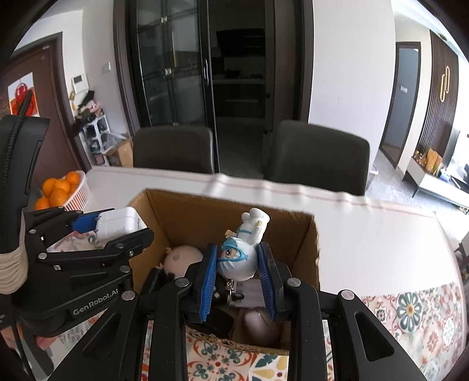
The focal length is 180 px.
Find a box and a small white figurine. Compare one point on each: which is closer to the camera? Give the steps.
Box: pixel (179, 219), depth ≈ 25.9 cm
Small white figurine: pixel (238, 257), depth ≈ 10.9 cm
Comparison: 10.9 < 25.9
Answer: small white figurine
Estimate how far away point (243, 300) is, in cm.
23.9
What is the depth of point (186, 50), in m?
0.969
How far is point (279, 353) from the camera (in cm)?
9.5
